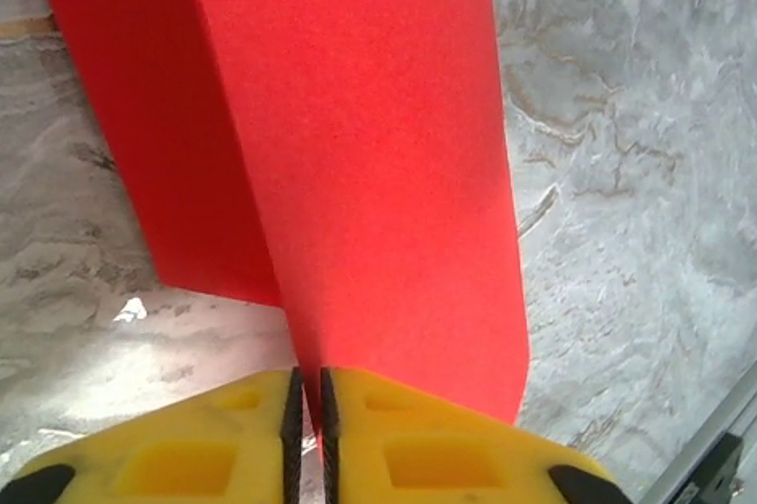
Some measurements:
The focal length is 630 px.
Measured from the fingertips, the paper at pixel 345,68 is 0.050 meters away.
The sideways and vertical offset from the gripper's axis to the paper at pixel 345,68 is 0.005 meters to the right and 0.044 meters up.
